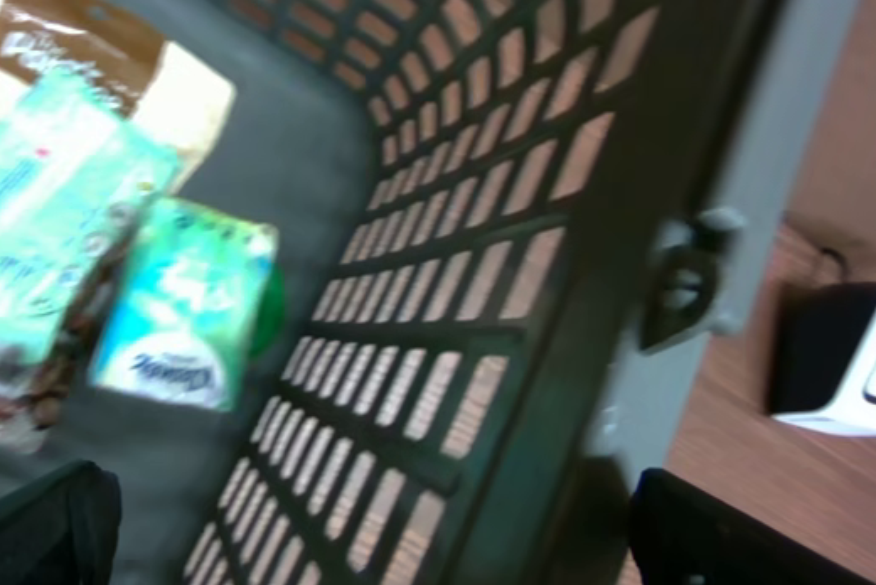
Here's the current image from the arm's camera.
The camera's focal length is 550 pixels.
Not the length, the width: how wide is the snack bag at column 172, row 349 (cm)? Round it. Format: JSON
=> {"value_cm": 5}
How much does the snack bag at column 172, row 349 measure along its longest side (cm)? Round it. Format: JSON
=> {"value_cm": 7}
